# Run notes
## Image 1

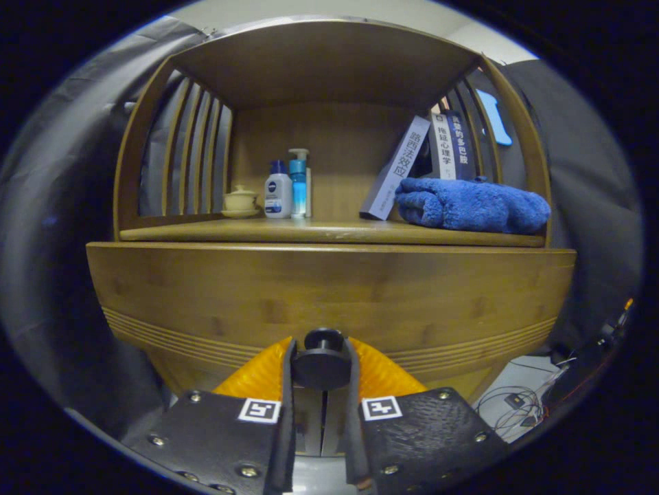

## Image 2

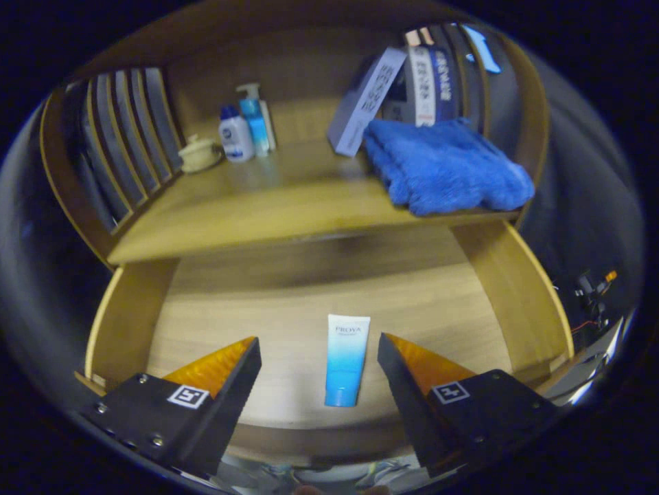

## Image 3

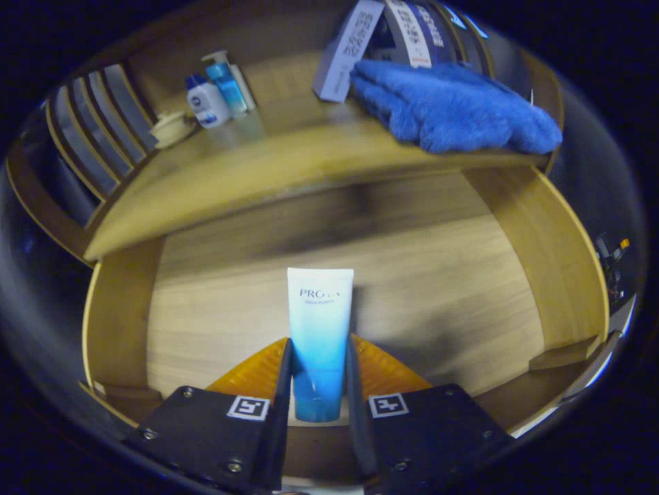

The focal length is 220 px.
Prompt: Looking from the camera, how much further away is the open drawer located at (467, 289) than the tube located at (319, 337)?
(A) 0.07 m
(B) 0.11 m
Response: A

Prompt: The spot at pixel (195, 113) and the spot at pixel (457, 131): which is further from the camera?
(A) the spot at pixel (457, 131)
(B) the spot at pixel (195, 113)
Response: B

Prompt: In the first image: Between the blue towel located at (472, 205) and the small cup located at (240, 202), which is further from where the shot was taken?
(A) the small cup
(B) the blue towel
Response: A

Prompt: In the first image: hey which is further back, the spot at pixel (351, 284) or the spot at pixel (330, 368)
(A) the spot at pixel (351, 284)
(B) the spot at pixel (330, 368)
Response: A

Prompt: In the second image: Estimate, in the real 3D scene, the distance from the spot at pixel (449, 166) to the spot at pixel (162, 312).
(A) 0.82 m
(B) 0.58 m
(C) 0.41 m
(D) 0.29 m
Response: C

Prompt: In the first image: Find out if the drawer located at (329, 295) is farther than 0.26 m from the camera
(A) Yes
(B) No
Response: B

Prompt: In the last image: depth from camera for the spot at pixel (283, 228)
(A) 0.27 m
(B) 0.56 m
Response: A

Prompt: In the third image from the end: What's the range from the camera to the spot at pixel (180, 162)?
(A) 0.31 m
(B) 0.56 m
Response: A

